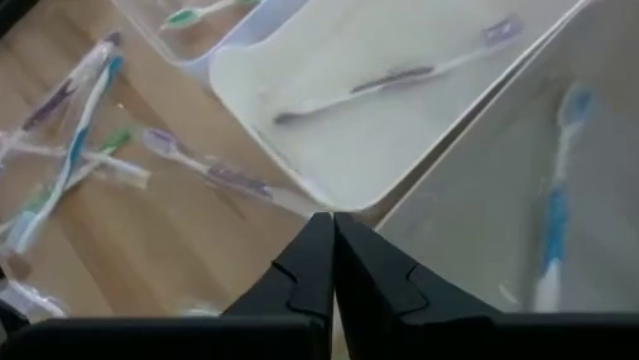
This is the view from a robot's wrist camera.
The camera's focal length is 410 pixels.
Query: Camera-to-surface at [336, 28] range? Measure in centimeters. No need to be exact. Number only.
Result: 31
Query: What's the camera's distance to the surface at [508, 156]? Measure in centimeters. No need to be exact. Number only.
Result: 27
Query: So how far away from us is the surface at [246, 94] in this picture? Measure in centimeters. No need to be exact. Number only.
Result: 28
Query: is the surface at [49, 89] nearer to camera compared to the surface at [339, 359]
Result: no
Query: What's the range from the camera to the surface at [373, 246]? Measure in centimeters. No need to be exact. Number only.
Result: 9
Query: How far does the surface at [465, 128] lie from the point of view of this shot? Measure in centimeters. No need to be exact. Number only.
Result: 20
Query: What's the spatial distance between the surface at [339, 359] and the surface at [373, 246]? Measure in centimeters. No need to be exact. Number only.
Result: 20
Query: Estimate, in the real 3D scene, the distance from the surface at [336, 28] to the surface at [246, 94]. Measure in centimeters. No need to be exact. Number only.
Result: 9
